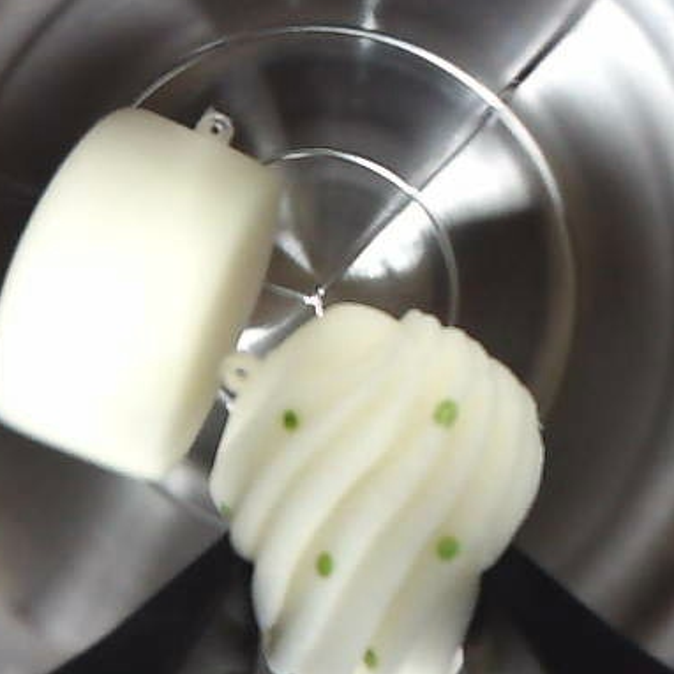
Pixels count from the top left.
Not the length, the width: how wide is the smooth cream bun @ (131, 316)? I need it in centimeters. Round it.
approximately 4 centimeters
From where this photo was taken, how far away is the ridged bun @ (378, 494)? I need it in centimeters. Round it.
approximately 9 centimeters
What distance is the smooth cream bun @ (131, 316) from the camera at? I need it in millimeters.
approximately 119 millimeters
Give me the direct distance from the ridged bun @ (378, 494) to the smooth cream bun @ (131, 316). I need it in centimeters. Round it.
approximately 5 centimeters
